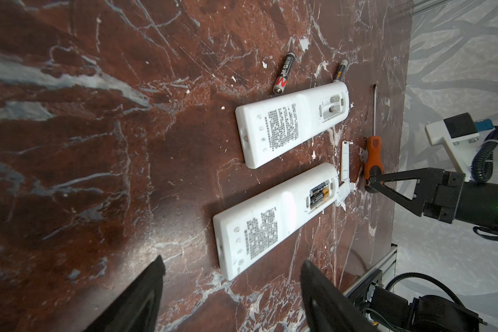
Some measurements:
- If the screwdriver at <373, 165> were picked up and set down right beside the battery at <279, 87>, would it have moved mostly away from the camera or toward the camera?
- toward the camera
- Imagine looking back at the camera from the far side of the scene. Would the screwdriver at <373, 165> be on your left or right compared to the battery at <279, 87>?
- left
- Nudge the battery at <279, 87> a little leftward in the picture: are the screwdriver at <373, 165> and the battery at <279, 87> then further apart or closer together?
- further apart
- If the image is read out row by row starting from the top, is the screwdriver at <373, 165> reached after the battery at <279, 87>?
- yes
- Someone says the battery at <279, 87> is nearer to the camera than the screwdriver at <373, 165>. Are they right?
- yes
